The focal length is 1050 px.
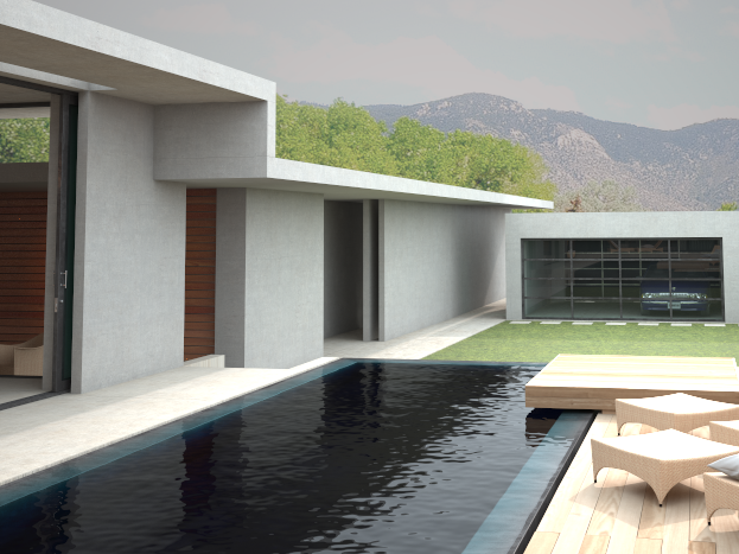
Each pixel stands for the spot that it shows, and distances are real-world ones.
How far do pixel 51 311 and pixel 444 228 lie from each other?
54.5 feet

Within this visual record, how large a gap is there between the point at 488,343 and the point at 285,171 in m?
9.91

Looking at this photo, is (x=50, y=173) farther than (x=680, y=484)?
Yes

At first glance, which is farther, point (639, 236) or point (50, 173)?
point (639, 236)

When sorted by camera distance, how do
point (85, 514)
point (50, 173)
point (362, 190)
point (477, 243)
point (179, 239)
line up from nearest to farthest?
1. point (85, 514)
2. point (50, 173)
3. point (179, 239)
4. point (362, 190)
5. point (477, 243)

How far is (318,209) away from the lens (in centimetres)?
1850

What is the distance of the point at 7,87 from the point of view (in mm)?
11320

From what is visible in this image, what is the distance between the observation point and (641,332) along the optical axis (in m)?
23.9

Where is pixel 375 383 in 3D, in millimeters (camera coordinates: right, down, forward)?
(76, 1186, 12153)

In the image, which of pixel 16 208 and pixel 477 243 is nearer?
pixel 16 208

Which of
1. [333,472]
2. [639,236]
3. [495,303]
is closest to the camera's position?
[333,472]

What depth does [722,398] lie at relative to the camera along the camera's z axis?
9.60 m

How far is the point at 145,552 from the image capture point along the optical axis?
20.1 ft

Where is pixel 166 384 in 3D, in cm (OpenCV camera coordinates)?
(-227, 119, 1230)

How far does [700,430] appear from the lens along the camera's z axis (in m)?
9.09

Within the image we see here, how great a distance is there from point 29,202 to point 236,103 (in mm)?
5933

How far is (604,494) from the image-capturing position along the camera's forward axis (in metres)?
7.06

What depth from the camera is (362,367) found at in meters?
13.6

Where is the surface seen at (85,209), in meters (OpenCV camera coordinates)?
(-3.07, -0.75, 11.65)

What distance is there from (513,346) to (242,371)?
357 inches

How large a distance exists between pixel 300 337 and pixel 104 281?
6.10 meters

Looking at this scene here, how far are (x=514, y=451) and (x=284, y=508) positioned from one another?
7.36 feet

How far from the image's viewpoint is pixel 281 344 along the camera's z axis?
17.1 meters
